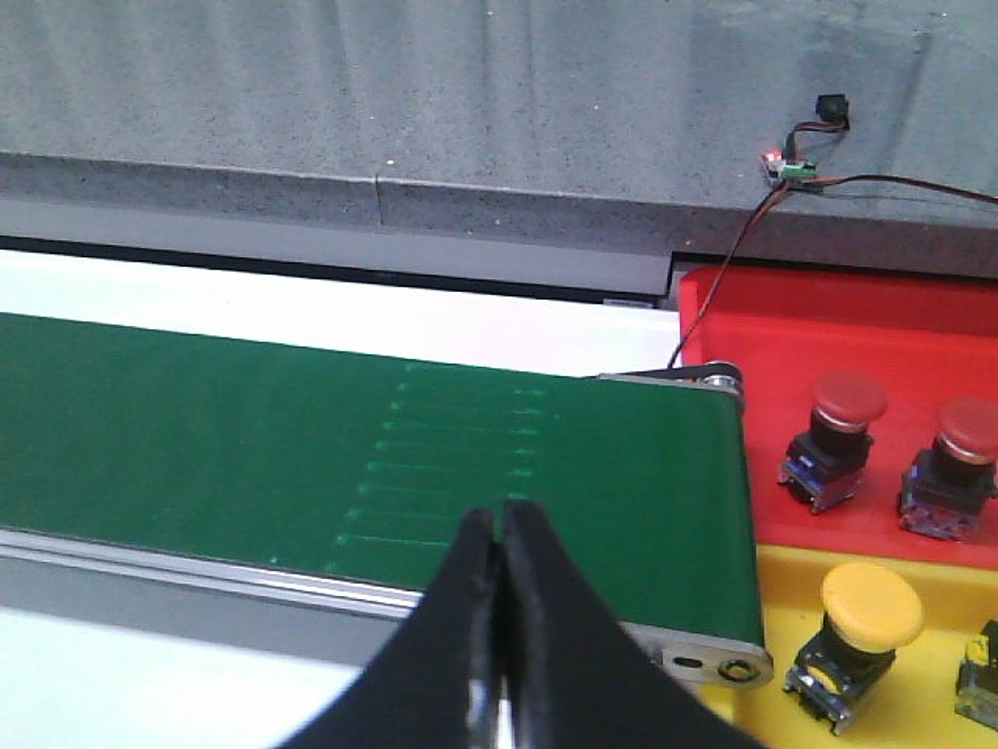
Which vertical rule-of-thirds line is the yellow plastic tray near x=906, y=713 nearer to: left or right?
right

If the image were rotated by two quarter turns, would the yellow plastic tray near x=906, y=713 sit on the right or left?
left

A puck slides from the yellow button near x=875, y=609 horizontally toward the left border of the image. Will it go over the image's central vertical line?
yes

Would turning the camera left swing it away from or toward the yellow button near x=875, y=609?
away from

